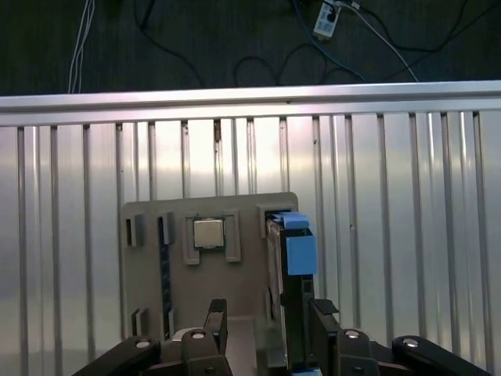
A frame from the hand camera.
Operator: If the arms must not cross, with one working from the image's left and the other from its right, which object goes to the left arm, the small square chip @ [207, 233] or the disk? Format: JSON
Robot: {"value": "the small square chip"}
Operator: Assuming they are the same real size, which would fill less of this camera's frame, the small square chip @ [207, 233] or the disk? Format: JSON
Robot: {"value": "the small square chip"}
